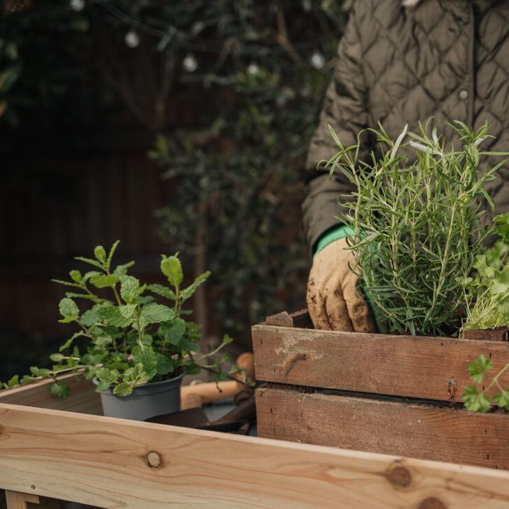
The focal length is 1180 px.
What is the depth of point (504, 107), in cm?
162.4
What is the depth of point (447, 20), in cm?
165.7
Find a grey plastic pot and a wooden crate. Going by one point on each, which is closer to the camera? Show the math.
Grey plastic pot: at (144, 401), depth ≈ 145.6 cm
Wooden crate: at (391, 392), depth ≈ 127.4 cm
Compare the depths: 127.4 < 145.6
Answer: wooden crate
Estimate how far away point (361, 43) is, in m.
1.709
